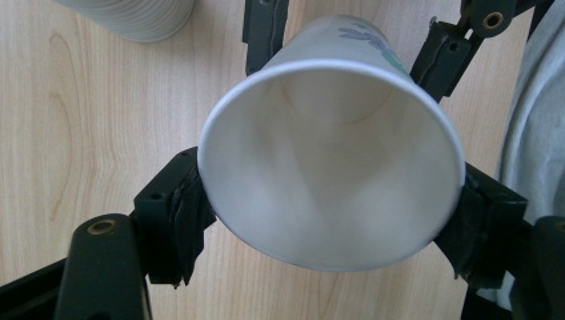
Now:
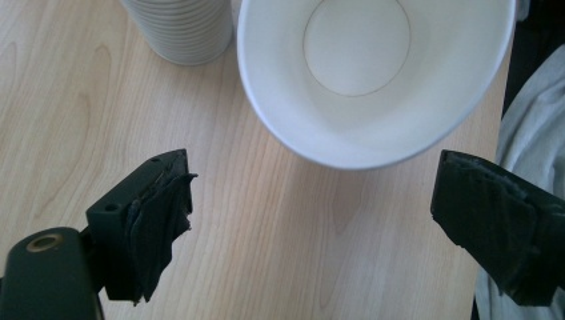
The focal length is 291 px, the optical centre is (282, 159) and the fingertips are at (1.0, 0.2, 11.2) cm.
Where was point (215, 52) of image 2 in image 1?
[180, 21]
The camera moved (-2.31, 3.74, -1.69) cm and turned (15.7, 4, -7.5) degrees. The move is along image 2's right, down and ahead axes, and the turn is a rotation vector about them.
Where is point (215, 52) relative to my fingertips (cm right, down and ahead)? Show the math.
Match in image 1: (180, 21)
Lens distortion: small
Corrected for the turn = (180, 21) rotated by (-15.7, -4, 7.5) degrees = (180, 95)
Parallax in y = 95 − 52 = 43 px
Pixels from centre = 95 − 159 = -64 px
Depth = (focal length × move down − pixels from centre × move ahead) ÷ parallax = (291 × 3.74 − (-64) × (-1.69)) ÷ 43 = (1088.34 − 108.16) ÷ 43 = 980.18 ÷ 43 = 22.8 cm
Right of the camera = (x − centre x) × depth ÷ focal length = (215 − 282) × 22.8 ÷ 291 = -5.2 cm
Down from the camera = (y − centre y) × depth ÷ focal length = (52 − 159) × 22.8 ÷ 291 = -8.4 cm
From the fingertips = (right, down, depth) − fingertips = (-5.2, -8.4, 22.8) − (1.0, 0.2, 11.2) = (-6.2, -8.6, 11.6) cm
Between the fingers? no
